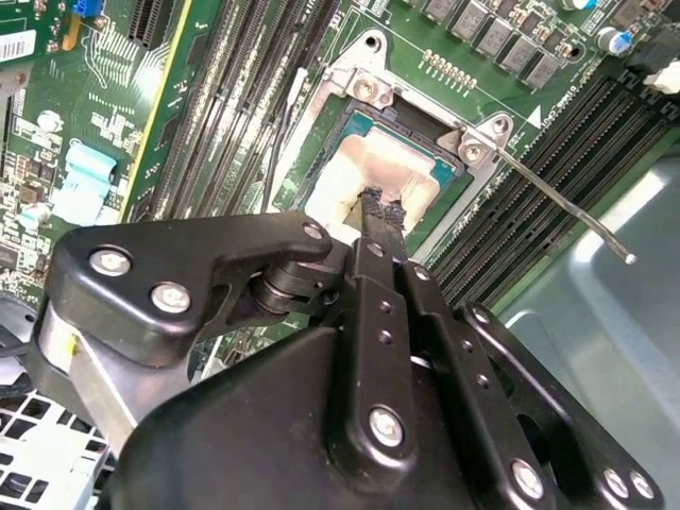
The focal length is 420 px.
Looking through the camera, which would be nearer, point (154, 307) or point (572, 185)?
point (154, 307)

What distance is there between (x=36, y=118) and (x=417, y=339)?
0.161 meters

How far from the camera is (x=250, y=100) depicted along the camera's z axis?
0.496ft

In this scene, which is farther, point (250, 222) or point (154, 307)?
point (250, 222)

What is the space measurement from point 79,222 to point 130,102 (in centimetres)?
5.5

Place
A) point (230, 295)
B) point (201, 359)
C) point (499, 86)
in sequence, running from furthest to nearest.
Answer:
point (201, 359) > point (499, 86) > point (230, 295)

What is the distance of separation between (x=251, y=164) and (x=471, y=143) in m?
0.083

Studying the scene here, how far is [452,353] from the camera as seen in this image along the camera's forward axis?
0.294 feet

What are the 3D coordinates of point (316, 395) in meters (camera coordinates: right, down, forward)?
(-0.004, 0.024, 0.070)

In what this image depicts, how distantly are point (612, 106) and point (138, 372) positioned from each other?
168 mm

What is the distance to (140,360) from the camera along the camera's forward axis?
67 millimetres

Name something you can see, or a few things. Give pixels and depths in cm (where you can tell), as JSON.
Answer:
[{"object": "chip", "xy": [356, 171], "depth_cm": 15.9}, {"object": "thin lever", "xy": [553, 196]}]

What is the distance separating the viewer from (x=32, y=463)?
21.9 cm

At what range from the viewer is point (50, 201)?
17.8 centimetres

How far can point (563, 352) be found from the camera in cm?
16.8

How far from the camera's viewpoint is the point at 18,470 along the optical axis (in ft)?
0.702

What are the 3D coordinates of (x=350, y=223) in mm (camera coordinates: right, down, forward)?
(5, -11, 163)

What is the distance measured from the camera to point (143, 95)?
15.3cm
